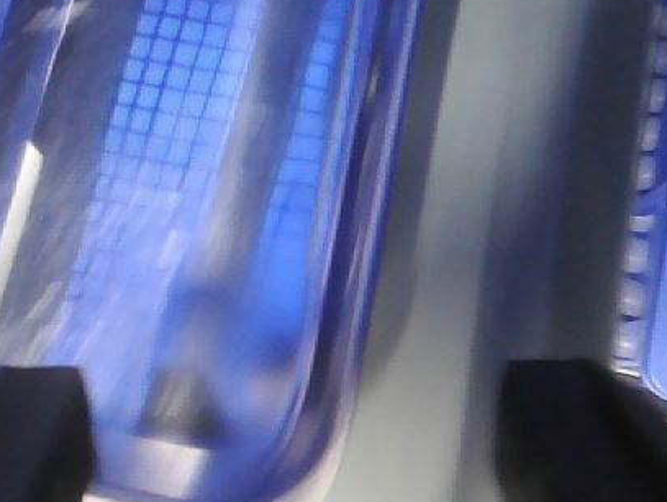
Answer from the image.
[request] Could you check if pixel (217, 117) is closer to the camera than 100 mm? Reply YES or NO.
[reply] NO
[request] Roughly how far is pixel (543, 332) from pixel (448, 228) in the actual scene? A rough figure will do. Tell me briefly.
[reply] Straight line: 35 mm.
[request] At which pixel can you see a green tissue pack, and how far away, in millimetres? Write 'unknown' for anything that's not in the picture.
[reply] unknown
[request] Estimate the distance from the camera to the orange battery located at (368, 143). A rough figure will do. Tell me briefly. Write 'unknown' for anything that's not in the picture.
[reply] unknown
